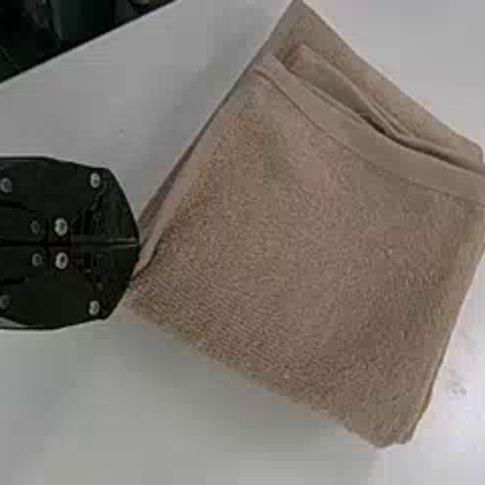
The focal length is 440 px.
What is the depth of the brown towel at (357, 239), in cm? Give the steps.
True span ≈ 18.9 cm
Edge pixels: (194, 143), (462, 301)
Apparent span = √((462 − 194)² + (301 − 143)²) = 311 px
Depth = focal length × true span / apparent span = 440 × 18.9 / 311 = 26.7 cm
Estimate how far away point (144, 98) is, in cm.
25.1
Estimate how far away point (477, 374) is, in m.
0.30
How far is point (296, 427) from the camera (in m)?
0.24
